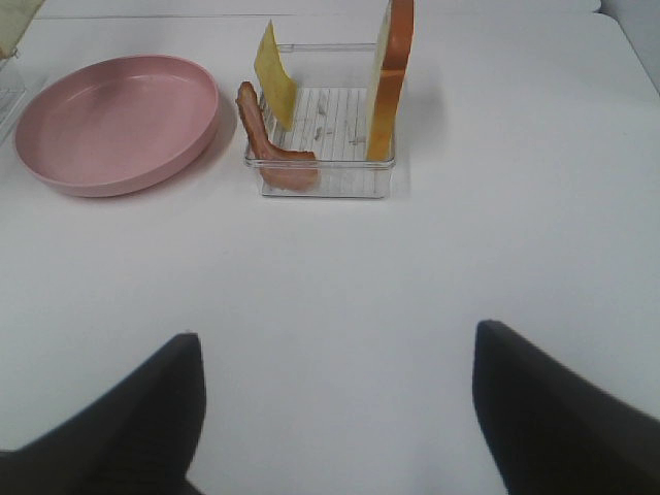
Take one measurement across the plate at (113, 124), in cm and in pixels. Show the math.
Real span ≈ 19.8 cm
Edges: (19, 156), (219, 96)
Span in the image = √((219 - 19)² + (156 - 96)²) = 209 px
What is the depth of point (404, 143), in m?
0.519
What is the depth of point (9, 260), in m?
0.450
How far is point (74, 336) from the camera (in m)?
0.398
